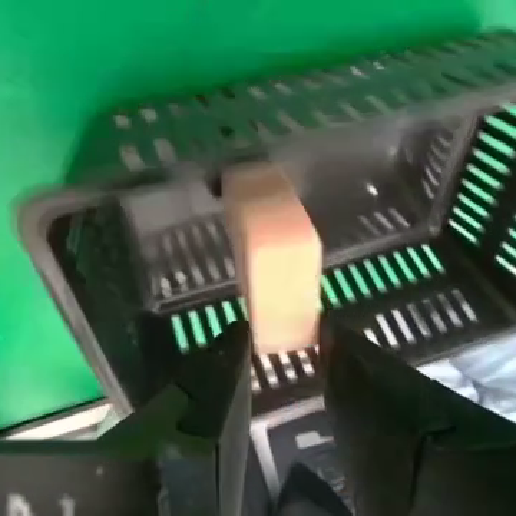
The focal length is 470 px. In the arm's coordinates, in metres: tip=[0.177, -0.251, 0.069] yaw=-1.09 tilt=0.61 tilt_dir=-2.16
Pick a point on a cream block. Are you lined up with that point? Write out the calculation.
Cream block: at (270, 258)
Spot straight below the gripper: (282, 343)
Error right in the picture ≈ -0.002 m
Error up in the picture ≈ 0.026 m
Picture right, in the arm's axes = (cos(yaw), sin(yaw)) = (cos(-1.09), sin(-1.09)) = (0.462, -0.887)
Picture up, in the arm's axes = (-sin(yaw), cos(yaw)) = (0.887, 0.462)
Move = error right × picture right + error up × picture up = -0.002 × (0.462, -0.887) + 0.026 × (0.887, 0.462) = (0.022, 0.014) m
New position = tip + move = (0.177, -0.251) + (0.022, 0.014) = (0.199, -0.237) m
Length of the move = √(0.022² + 0.014²) = 0.026 m
Lined up (within 0.02 m)? 0.026 ≥ 0.02, so no
